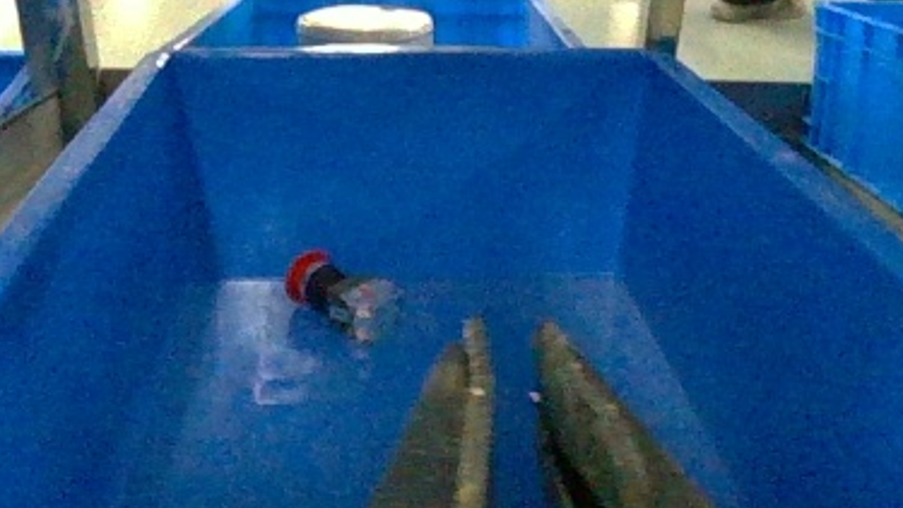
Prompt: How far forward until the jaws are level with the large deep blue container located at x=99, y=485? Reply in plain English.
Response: The forward distance from the fingertips along the gripper's axis to the large deep blue container located at x=99, y=485 is 23.5 cm.

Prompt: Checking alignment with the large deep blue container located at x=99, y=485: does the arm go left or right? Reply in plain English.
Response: To grasp the large deep blue container located at x=99, y=485, the jaws have to slide left.

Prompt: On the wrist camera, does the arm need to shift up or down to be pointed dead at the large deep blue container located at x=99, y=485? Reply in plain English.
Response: Judging by the wrist camera, the tool tip reaches alignment with the large deep blue container located at x=99, y=485 by moving down.

